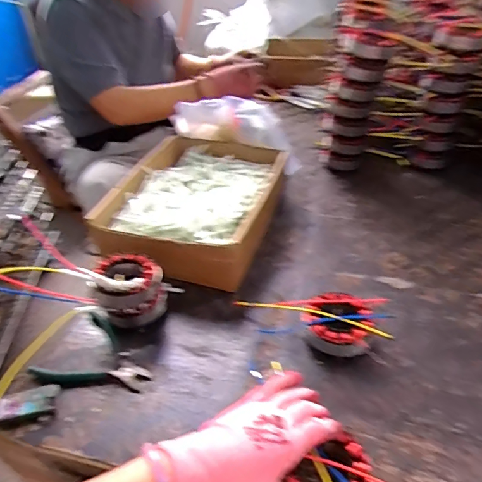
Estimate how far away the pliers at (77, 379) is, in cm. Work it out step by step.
Opposite edges: (27, 371), (149, 371)
Physical span across the view ≈ 15.9 cm
Apparent span = 149 - 27 = 122 px
Focal length ≈ 430 px
Depth = focal length · physical span / apparent span = 430 · 15.9 / 122 = 56.0 cm
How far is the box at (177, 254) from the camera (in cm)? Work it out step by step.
Opposite edges: (85, 215), (255, 254)
Physical span across the view ≈ 30.7 cm
Apparent span = √((255 - 85)² + (254 - 215)²) = 174 px
Depth = focal length · physical span / apparent span = 430 · 30.7 / 174 = 75.9 cm
